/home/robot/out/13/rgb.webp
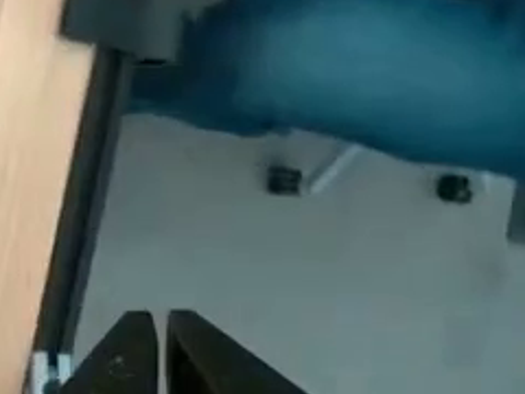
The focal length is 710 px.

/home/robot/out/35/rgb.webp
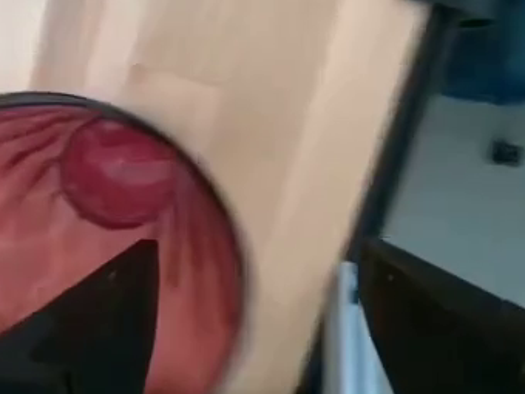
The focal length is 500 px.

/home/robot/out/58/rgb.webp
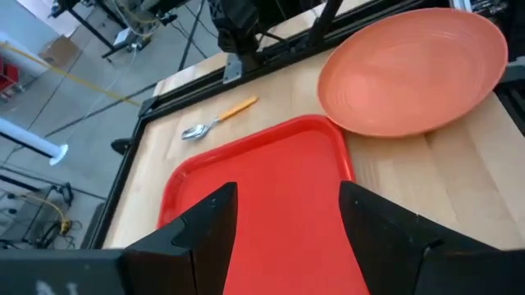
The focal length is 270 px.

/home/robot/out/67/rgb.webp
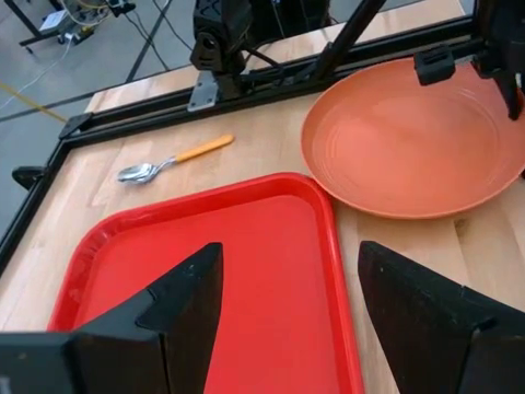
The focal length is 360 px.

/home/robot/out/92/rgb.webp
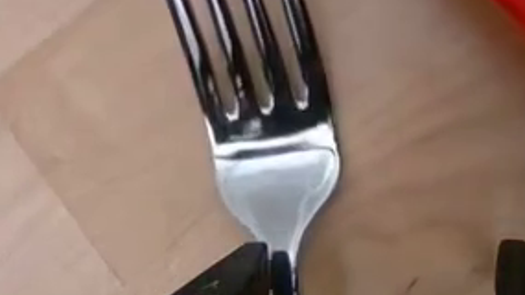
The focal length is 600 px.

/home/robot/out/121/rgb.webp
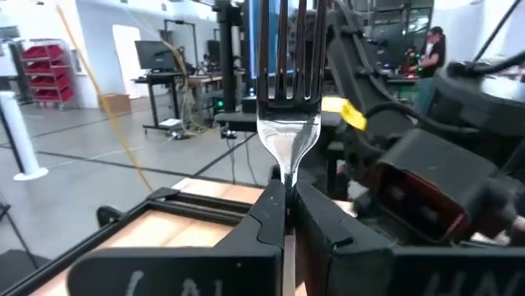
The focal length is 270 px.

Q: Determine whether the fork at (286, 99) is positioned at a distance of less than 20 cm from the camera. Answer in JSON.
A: {"value": true}
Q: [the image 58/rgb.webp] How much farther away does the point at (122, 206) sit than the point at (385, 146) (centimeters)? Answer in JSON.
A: {"value_cm": 23.2}
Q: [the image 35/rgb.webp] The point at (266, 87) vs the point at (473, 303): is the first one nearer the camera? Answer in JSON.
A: {"value": false}
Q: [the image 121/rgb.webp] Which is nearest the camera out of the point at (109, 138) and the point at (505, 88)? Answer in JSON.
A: {"value": "point at (505, 88)"}
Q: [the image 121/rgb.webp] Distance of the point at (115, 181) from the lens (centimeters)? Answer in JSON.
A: {"value_cm": 287.9}
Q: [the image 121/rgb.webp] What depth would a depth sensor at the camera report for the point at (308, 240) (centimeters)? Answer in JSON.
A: {"value_cm": 8.0}
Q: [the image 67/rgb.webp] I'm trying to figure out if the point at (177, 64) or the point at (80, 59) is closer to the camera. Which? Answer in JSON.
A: {"value": "point at (177, 64)"}
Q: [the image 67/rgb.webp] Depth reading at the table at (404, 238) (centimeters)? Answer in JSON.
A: {"value_cm": 36.1}
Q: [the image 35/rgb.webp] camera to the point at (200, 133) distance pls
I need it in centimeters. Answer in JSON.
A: {"value_cm": 26.8}
